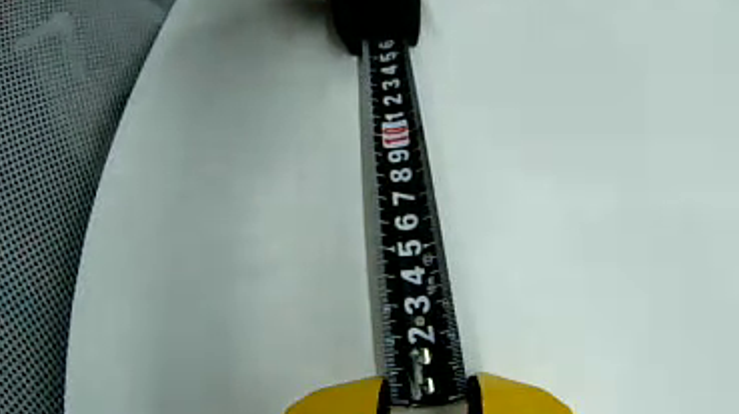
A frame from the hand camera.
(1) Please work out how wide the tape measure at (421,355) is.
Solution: 2.4 cm
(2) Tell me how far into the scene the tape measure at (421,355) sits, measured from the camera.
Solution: 12.0 cm
